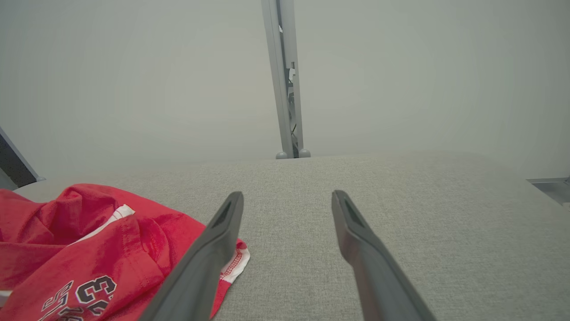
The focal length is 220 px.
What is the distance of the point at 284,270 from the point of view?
0.213m

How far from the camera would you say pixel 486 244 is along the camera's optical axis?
21.6 cm

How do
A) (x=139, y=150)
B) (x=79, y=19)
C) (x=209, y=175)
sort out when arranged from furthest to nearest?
(x=139, y=150) > (x=79, y=19) > (x=209, y=175)

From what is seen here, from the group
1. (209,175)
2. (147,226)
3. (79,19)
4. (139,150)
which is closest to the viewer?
(147,226)

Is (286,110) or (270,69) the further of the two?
(286,110)

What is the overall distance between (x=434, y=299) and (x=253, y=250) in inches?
6.72

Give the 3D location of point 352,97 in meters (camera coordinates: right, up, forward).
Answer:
(0.198, 0.231, 0.632)

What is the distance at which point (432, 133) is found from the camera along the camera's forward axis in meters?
0.668

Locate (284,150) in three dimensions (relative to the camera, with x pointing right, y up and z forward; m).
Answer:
(0.000, 0.089, 0.739)

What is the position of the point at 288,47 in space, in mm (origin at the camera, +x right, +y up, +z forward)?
(11, 346, 582)

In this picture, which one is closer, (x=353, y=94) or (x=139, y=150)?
(x=353, y=94)

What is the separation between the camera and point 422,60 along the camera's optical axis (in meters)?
0.566

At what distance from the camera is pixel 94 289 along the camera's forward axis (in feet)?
0.572

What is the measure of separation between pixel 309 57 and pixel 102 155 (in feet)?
2.555

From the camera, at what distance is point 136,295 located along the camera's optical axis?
183mm

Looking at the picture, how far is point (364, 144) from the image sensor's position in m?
0.707

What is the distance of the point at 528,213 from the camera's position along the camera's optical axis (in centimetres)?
24.8

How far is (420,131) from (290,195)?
56.7 cm

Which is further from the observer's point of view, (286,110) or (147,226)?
(286,110)

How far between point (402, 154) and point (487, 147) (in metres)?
0.512

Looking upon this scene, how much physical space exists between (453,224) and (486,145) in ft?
2.092

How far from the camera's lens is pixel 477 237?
0.224 metres

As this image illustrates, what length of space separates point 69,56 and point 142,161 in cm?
35.5
